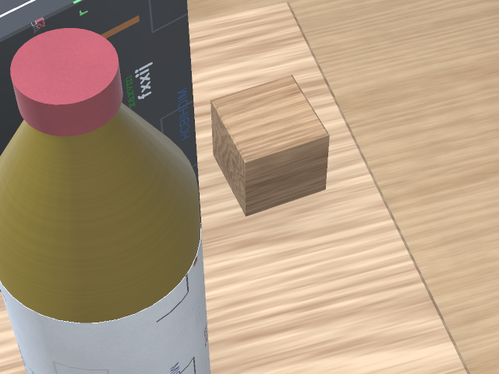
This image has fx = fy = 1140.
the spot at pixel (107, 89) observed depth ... 12 inches.
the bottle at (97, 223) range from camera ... 13 inches.
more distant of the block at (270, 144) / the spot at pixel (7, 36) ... The block at (270, 144).
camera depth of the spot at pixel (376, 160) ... 56 inches.
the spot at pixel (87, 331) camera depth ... 14 inches.
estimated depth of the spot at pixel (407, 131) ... 57 inches.
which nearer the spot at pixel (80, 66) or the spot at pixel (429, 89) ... The spot at pixel (80, 66).
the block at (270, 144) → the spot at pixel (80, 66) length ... 8 inches.
